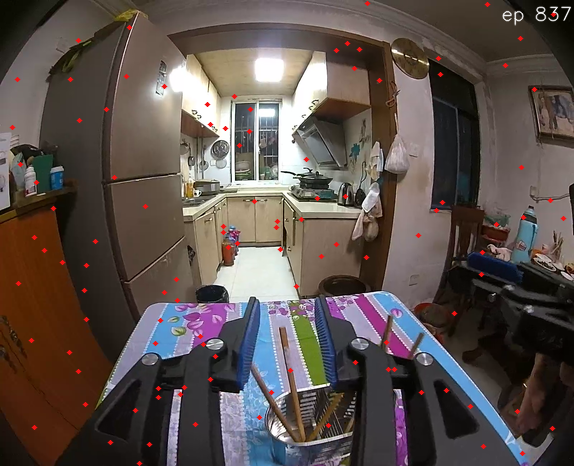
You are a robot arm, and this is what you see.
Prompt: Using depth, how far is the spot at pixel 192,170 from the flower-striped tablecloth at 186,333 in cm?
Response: 291

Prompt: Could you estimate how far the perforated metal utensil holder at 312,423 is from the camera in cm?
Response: 25

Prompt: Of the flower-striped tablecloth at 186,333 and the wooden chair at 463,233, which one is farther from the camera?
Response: wooden chair

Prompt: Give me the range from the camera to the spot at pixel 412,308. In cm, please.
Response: 163

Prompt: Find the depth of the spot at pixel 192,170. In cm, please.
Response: 284

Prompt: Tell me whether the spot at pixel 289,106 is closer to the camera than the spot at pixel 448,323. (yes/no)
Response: no

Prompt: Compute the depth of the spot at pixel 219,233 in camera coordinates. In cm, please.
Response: 238

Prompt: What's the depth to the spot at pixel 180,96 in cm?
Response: 87

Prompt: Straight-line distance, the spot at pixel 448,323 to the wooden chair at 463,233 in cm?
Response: 77

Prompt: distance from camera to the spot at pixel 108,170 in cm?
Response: 50

